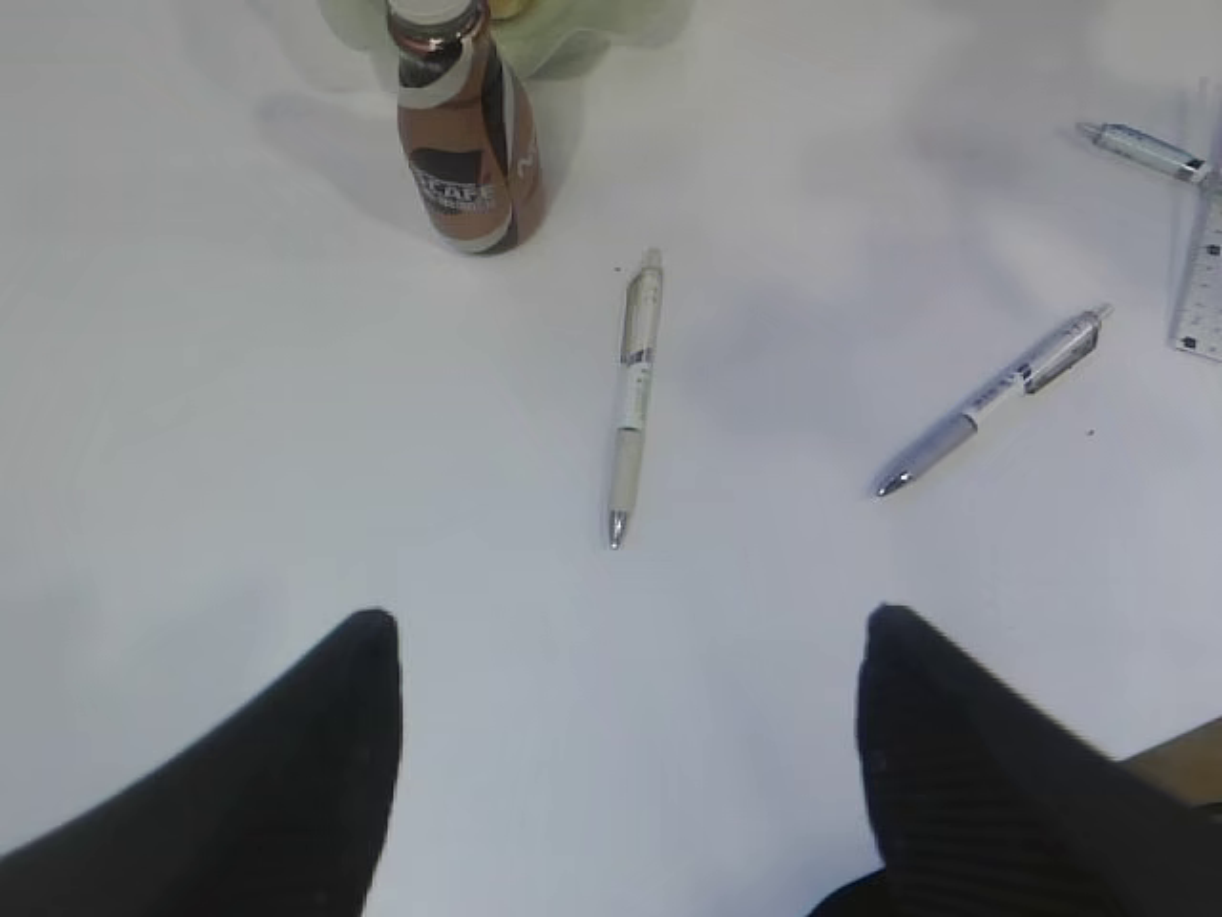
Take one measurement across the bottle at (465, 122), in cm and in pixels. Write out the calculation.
Physical size ≈ 5.6 cm
Edge pixels: (399, 132), (532, 114)
Size in the image = √((532 - 399)² + (132 - 114)²) = 134 px
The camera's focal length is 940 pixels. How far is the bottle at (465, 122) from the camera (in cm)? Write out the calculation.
Distance from the camera = focal length × physical size / size in the image = 940 × 5.6 / 134 = 39.3 cm
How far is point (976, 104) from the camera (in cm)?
48.6
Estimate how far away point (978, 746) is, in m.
0.09
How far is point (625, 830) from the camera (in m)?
0.38
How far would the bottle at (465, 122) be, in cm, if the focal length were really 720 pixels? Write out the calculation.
Distance from the camera = focal length × physical size / size in the image = 720 × 5.6 / 134 = 30.1 cm
